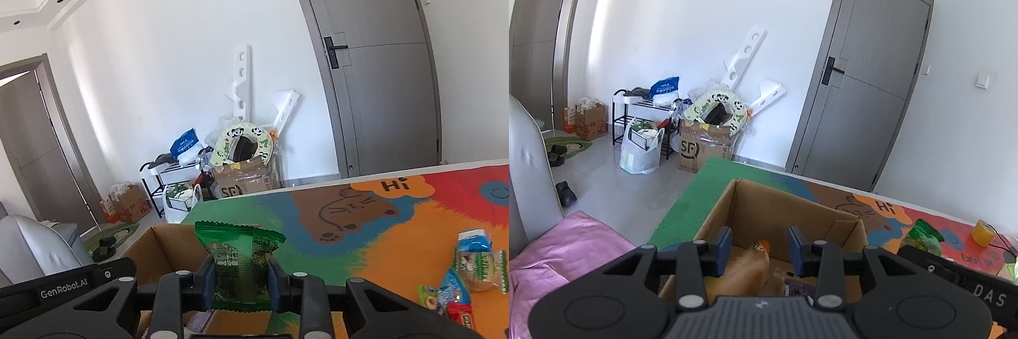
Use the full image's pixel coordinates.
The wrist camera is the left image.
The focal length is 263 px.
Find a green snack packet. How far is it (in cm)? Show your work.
Location: (239, 261)
Opposite edges: (232, 310), (240, 225)
Span in pixels = √((240 - 232)² + (310 - 225)²) = 85 px
Real span ≈ 4.4 cm
Distance from the camera = focal length × real span / span in pixels = 263 × 4.4 / 85 = 13.6 cm
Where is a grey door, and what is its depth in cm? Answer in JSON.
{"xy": [385, 74], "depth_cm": 143.8}
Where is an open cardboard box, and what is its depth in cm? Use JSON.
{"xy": [164, 249], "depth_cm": 33.2}
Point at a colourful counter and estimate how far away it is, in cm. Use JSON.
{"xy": [392, 249], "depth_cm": 29.8}
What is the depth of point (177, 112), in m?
1.996
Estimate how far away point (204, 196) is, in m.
2.013
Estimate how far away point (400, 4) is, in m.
1.138
